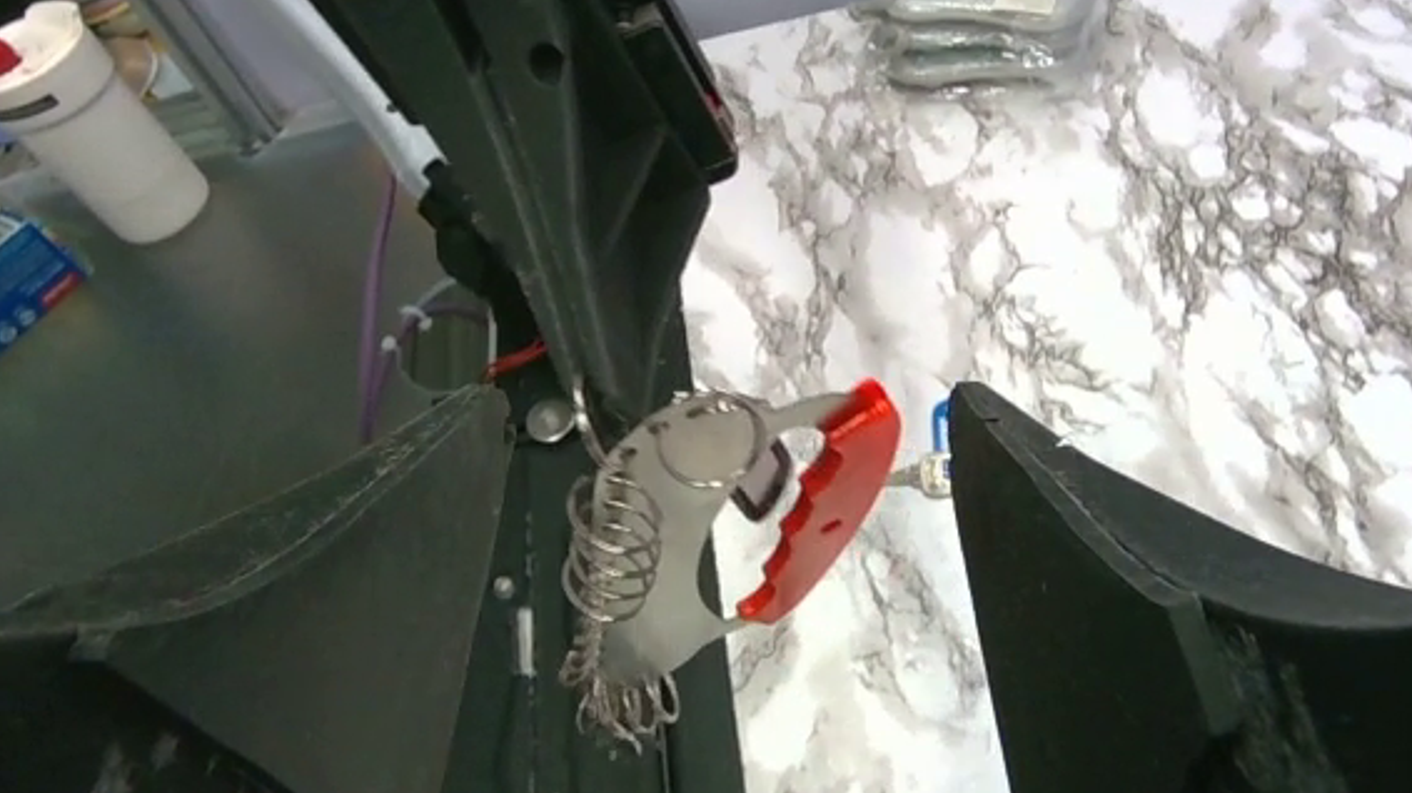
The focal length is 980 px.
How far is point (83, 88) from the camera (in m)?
0.654
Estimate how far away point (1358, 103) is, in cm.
64.4
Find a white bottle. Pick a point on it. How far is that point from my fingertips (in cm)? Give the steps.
Where the fingertips would meet: pixel (722, 406), depth ≈ 14.9 cm
White bottle: pixel (38, 73), depth ≈ 63.1 cm
Ahead = object depth - fingertip depth = 63.1 - 14.9 = 48.2 cm
Right of the fingertips ≈ -46.6 cm
Down from the fingertips ≈ -15.2 cm
Distance = √(ahead² + right² + down²) = √(48.2² + (-46.6)² + (-15.2)²) = 68.7 cm
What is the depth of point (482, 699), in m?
0.487
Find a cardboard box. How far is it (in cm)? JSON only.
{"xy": [16, 270], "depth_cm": 69.0}
